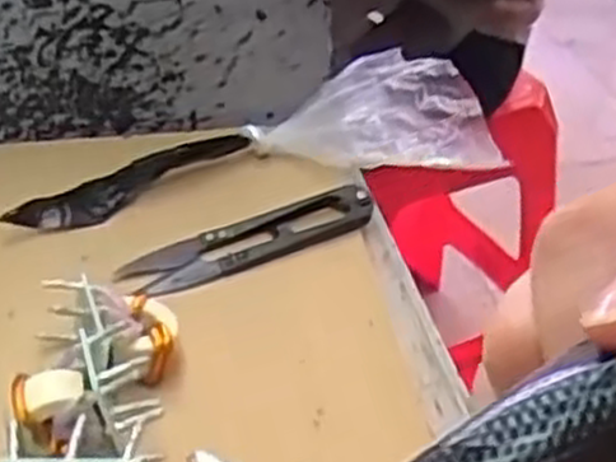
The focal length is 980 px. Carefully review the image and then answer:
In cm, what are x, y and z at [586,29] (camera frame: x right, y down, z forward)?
(61.3, -44.3, 212.4)

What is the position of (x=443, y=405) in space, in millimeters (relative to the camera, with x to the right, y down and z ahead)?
(44, 56, 321)

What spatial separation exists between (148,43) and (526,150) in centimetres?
67.4

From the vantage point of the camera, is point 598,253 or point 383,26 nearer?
point 598,253

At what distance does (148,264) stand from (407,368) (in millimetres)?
105

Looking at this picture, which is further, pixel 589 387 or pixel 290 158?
pixel 290 158

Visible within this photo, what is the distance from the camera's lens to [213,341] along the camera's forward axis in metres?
0.339

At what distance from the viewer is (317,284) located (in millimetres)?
369

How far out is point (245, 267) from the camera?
0.371 m

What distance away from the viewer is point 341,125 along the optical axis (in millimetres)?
418

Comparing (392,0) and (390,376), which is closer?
(390,376)

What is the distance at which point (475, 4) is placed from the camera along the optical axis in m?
0.837

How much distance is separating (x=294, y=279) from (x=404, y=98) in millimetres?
94

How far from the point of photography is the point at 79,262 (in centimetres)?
37.5

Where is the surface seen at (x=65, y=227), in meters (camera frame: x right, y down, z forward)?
(-0.096, -0.002, 0.388)

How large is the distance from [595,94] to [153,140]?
189.6 cm

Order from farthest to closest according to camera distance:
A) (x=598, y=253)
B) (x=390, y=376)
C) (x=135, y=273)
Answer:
(x=135, y=273) → (x=390, y=376) → (x=598, y=253)

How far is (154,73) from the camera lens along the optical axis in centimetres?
43.4

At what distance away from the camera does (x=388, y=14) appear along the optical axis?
782mm

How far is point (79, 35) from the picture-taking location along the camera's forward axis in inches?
16.31

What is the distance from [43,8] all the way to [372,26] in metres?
0.421

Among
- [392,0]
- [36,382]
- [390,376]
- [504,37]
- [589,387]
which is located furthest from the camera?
[504,37]

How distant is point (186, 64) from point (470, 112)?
0.428ft
